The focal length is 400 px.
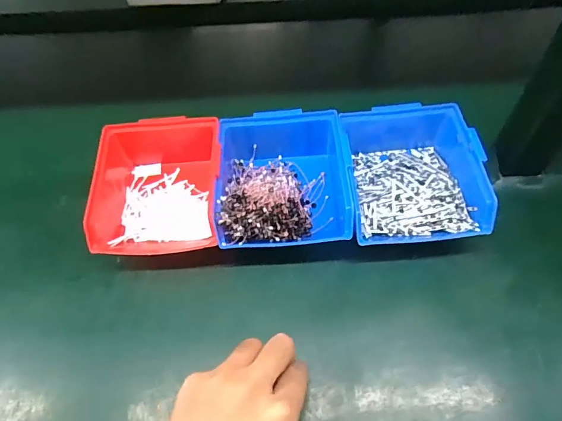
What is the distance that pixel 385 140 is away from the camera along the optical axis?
450 mm

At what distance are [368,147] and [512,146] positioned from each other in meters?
0.143

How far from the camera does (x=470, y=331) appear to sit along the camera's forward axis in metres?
0.345

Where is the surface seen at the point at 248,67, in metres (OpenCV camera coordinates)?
(-0.099, -0.439, 1.216)

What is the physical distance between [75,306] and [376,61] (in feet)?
3.418

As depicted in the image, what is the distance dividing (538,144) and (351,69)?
2.964ft

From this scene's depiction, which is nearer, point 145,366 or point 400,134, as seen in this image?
point 145,366

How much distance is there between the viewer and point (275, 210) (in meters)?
0.345

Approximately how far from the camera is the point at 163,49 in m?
1.129

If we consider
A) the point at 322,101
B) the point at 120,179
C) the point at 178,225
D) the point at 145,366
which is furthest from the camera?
the point at 322,101

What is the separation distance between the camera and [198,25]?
1.128m

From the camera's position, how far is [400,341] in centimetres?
34.3

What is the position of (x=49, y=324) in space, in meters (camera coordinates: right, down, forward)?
(-0.220, 0.108, 0.376)

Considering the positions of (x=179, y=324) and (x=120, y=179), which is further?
(x=120, y=179)

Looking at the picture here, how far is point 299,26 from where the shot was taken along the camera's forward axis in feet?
3.781

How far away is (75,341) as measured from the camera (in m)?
0.368

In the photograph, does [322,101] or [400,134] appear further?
[322,101]

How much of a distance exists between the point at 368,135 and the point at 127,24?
2.965ft

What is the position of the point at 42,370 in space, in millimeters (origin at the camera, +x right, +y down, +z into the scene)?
(-211, 142, 351)

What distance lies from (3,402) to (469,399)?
38.6cm

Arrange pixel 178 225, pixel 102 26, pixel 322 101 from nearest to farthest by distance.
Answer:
pixel 178 225 → pixel 102 26 → pixel 322 101

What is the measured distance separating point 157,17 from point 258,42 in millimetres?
289

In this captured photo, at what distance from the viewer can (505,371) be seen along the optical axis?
0.326 m
